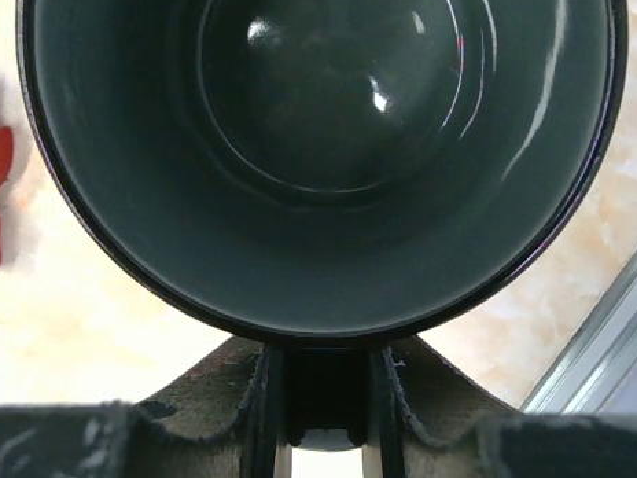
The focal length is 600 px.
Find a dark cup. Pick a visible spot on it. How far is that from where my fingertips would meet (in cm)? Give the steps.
Where the fingertips would meet: pixel (330, 300), depth: about 14.9 cm
Dark cup: pixel (323, 55), depth: about 12.4 cm
Forward = object depth - fingertip depth = 12.4 - 14.9 = -2.5 cm
Right of the fingertips: about -0.1 cm
Down from the fingertips: about -5.4 cm
Straight-line distance = sqrt(forward^2 + right^2 + down^2) = sqrt((-2.5)^2 + (-0.1)^2 + (-5.4)^2) = 6.0 cm
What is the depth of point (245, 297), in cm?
9.8
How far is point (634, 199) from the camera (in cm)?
22.0
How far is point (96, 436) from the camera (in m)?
0.03
